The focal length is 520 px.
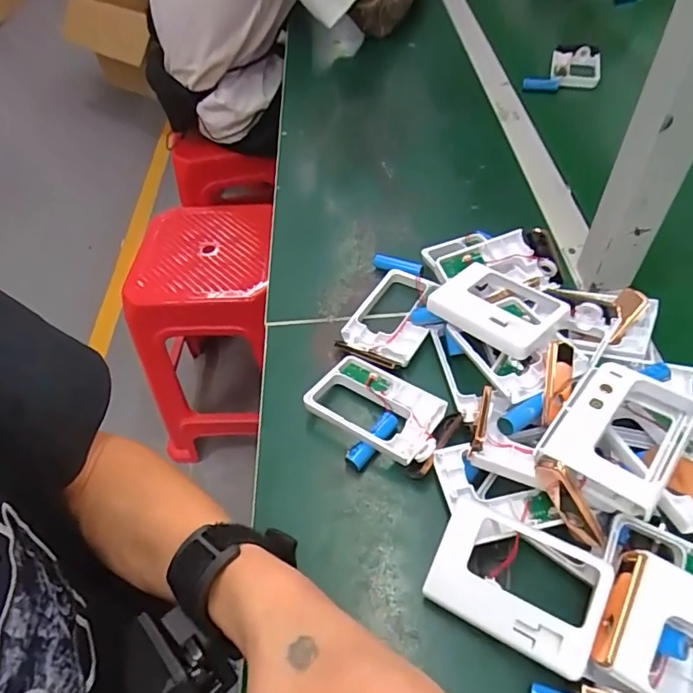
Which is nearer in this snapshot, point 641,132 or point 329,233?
point 641,132

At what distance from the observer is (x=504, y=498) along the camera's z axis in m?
0.347

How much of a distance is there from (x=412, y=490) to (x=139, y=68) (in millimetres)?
2199

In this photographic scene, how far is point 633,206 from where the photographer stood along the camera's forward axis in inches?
15.99

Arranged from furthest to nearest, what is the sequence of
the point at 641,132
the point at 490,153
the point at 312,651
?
the point at 490,153 > the point at 641,132 > the point at 312,651

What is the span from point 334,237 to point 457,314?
0.228 m

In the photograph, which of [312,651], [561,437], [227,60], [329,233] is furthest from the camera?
[227,60]

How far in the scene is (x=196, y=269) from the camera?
0.956 meters

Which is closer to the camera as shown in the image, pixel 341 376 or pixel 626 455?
pixel 626 455

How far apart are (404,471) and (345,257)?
0.830 ft

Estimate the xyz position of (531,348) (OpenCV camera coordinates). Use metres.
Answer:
(0.136, 0.001, 0.379)

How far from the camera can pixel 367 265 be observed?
53.1 centimetres

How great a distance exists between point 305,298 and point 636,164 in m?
0.299

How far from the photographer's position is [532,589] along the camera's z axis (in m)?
0.334

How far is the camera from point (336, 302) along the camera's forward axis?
500 mm

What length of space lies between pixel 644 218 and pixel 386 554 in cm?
32.8

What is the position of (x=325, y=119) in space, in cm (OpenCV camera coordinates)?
(-4.4, -48.2, 110.0)

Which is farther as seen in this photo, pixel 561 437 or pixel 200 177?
pixel 200 177

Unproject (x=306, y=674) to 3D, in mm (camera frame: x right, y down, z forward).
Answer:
(-14, 112, 180)

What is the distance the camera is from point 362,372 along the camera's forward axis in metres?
0.436

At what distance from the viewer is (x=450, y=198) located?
2.192 feet

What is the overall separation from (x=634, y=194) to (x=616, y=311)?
0.092 m

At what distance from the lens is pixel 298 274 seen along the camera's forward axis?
0.532 meters
